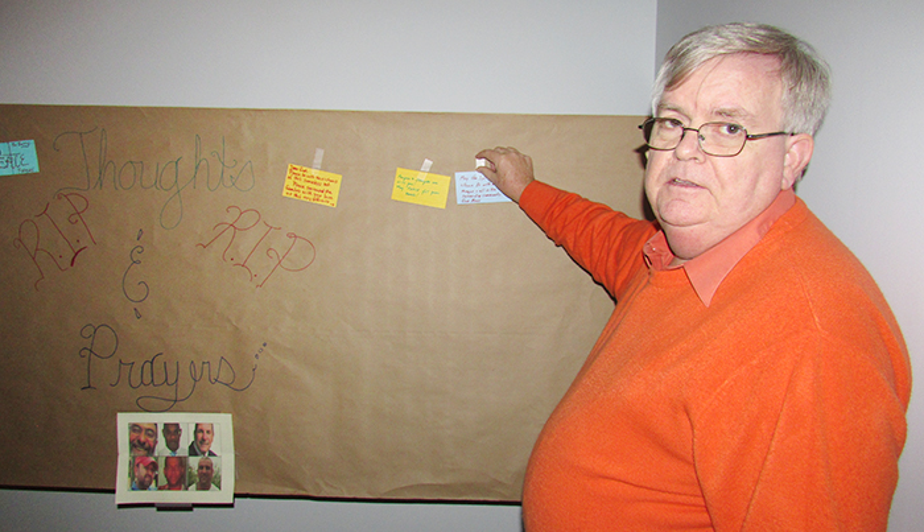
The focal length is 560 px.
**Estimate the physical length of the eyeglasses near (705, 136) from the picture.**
Maybe 165 millimetres.

